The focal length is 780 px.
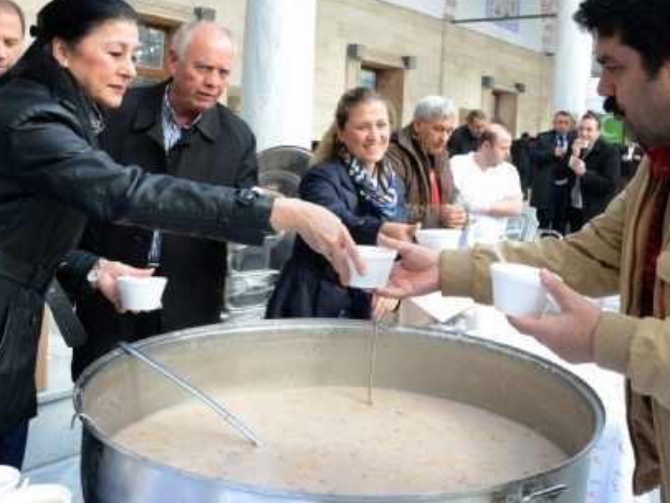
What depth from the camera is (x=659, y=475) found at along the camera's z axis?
60.5 inches

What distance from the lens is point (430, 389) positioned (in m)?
1.78

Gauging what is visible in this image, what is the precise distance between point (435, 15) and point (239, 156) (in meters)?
12.0

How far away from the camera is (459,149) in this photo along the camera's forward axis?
843cm

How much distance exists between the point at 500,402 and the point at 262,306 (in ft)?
8.28

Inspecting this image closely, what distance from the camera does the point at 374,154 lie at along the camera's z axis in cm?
302

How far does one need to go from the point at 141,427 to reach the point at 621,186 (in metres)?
7.21

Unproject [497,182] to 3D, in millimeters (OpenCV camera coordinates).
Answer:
(1042, -441, 4962)

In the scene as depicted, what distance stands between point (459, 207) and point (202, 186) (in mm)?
2056

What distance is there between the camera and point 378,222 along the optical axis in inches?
110

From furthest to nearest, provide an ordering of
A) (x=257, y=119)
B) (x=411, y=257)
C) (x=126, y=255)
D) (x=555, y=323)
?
1. (x=257, y=119)
2. (x=126, y=255)
3. (x=411, y=257)
4. (x=555, y=323)

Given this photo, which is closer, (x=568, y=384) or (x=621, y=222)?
(x=568, y=384)

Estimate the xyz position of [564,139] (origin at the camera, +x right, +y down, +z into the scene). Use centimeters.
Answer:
(230, -112, 769)

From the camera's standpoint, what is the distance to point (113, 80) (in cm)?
174

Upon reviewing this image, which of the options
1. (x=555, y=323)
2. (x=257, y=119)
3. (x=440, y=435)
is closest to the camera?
(x=555, y=323)

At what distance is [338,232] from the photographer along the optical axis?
1.54 m

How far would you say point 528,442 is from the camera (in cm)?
155

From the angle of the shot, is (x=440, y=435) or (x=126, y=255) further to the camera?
(x=126, y=255)

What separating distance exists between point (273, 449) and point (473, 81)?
572 inches

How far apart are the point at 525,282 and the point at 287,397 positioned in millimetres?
629

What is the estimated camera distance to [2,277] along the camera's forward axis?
157 centimetres

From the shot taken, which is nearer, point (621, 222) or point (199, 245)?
point (621, 222)

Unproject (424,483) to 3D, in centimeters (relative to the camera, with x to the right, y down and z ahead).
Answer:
(15, 39, 131)
